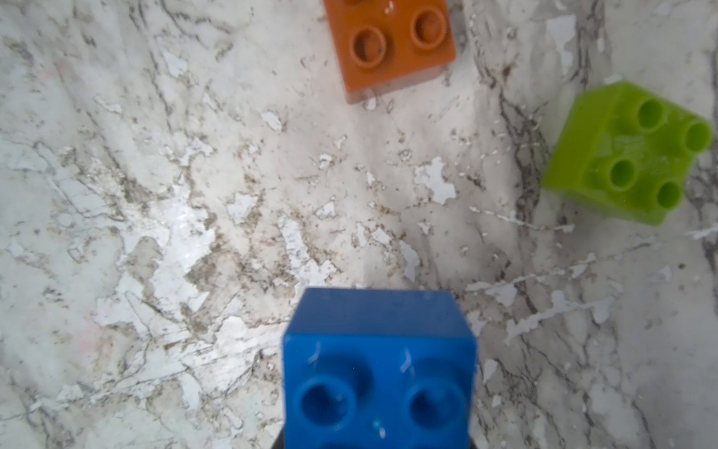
Is the spot at (418, 407) at a shallower depth than the lime green brick seen at (628, 154)? Answer yes or no.
=> yes
Is the orange brick seen at (386, 18) at a shallower depth than the spot at (116, 413)? Answer yes or no.
=> yes
Is the spot at (384, 11) at a shallower depth than the spot at (291, 207)? Answer yes or no.
=> yes
How far back from the lens is the spot at (288, 242)? Round it.
=> approx. 12 cm
Give the depth of the spot at (560, 48) relative to the camera. Round it.
=> approx. 11 cm
Where along the depth axis is the spot at (529, 396), counting from the camera? Round it.
=> approx. 13 cm
How far off is the spot at (418, 407) from the spot at (291, 207)? Round it.
=> approx. 8 cm
What's the spatial distance between the spot at (288, 242) and the orange brick seen at (386, 18)? Round it.
=> approx. 7 cm
